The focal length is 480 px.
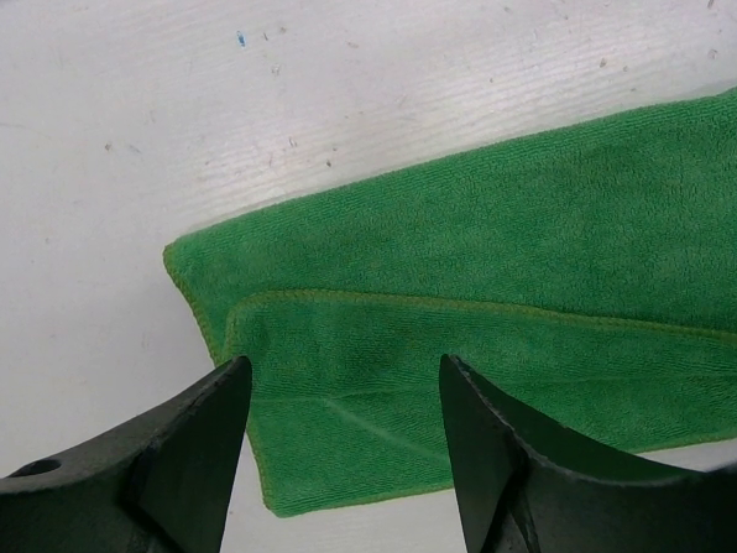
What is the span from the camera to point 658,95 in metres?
0.19

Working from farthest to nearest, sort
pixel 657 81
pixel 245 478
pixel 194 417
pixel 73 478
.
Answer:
1. pixel 245 478
2. pixel 657 81
3. pixel 194 417
4. pixel 73 478

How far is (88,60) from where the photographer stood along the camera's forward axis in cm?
21.1

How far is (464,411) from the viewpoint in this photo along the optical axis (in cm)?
11.3

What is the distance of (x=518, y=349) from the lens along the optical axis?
21.2cm

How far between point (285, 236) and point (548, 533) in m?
0.17

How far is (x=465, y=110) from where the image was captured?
0.658ft

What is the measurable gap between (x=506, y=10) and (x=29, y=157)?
0.22 metres

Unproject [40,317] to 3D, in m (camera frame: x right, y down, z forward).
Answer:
(-0.162, 0.020, 0.237)

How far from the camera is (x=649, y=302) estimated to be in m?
0.20

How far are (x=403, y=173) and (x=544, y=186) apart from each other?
0.06m

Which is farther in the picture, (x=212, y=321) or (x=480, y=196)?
(x=212, y=321)

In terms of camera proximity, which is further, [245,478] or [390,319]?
[245,478]

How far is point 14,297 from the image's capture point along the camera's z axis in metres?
0.24

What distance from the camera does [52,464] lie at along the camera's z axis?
0.07 m

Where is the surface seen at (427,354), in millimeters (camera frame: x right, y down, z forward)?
(26, 35, 216)

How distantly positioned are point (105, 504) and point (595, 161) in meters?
0.20

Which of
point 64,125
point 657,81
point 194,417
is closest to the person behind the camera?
point 194,417

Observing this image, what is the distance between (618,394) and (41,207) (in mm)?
279

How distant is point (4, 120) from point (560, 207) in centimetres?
25.1

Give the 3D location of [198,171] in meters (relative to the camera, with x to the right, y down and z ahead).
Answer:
(-0.076, -0.047, 0.216)

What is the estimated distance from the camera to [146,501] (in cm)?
7.6

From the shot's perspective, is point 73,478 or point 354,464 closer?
point 73,478
